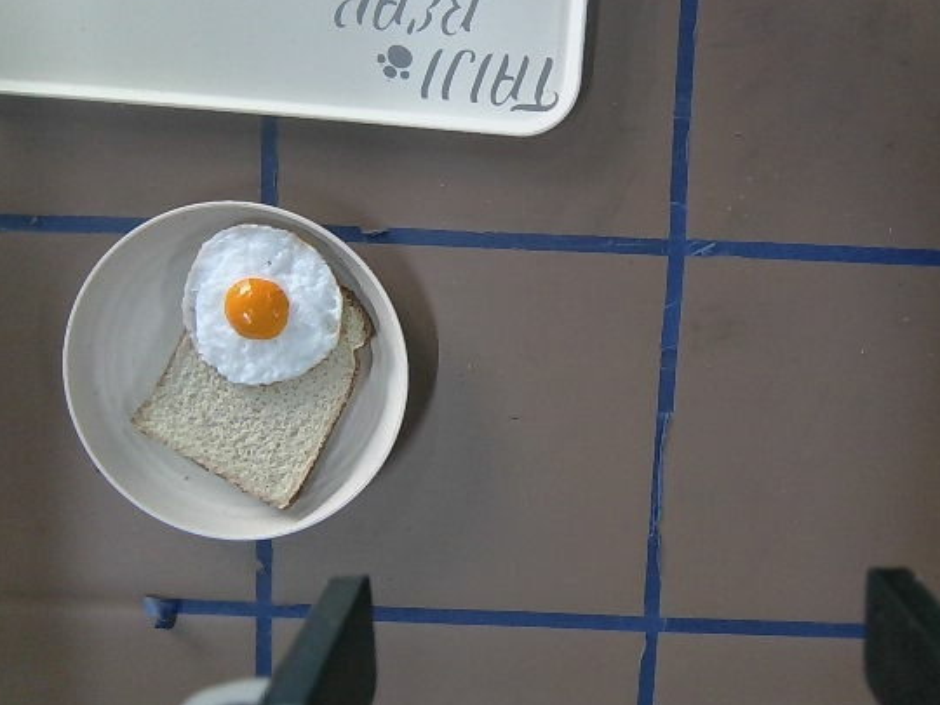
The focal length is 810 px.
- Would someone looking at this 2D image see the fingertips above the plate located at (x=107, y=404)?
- No.
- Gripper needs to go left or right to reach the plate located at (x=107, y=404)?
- Left.
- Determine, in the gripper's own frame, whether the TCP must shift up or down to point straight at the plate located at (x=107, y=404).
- Down.
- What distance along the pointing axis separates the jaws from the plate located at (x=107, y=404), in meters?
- Around 0.314 meters.
